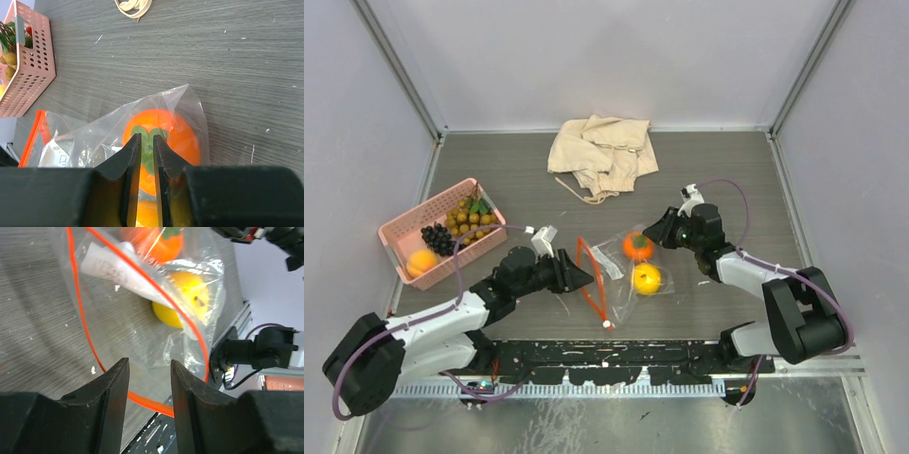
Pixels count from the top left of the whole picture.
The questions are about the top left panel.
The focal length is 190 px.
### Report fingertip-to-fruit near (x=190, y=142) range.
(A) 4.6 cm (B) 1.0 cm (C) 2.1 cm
A

